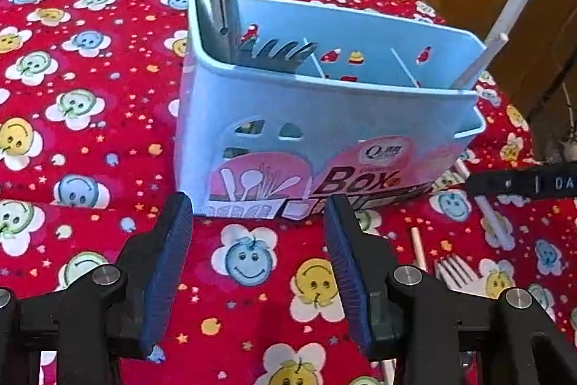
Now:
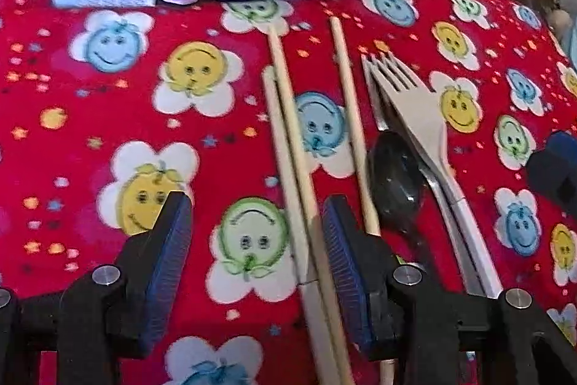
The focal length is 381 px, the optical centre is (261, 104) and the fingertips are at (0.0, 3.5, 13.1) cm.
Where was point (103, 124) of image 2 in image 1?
[252, 331]
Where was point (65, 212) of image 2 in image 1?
out of view
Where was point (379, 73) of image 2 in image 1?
[446, 273]
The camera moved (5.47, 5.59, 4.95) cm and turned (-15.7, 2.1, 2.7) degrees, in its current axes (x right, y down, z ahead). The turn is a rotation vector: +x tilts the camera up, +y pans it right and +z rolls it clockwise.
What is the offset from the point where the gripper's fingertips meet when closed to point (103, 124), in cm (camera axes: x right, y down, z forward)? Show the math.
In image 1: (252, 331)
Lens distortion: noticeable, but triangulation still works here
Corrected for the turn = (252, 331) rotated by (15.7, -2.1, -2.7) degrees = (247, 207)
Shift in x = 247 − 103 = 144 px
Pixels from centre = 247 − 261 = -14 px
Depth = (focal length × move right − pixels from centre × move ahead) / shift = (381 × 5.47 − (-14) × 4.95) / 144 = (2084.07 − (-69.3)) / 144 = 2153.37 / 144 = 15.0 cm
Right of the camera ≈ -6.6 cm
Down from the camera ≈ 0.8 cm
From the fingertips = (right, down, depth) − fingertips = (-6.6, 0.8, 15.0) − (0.0, 3.5, 13.1) = (-6.6, -2.7, 1.9) cm
If I closed now, would that point be between the fingertips? no
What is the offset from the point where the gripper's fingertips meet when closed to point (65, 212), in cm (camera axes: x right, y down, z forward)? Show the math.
In image 1: out of view, so can't triangulate
Depth ≈ 12.1 cm
Right of the camera ≈ -7.1 cm
Down from the camera ≈ 3.9 cm
From the fingertips = (right, down, depth) − fingertips = (-7.1, 3.9, 12.1) − (0.0, 3.5, 13.1) = (-7.1, 0.4, -1.0) cm
If I closed now, would that point be between the fingertips? no
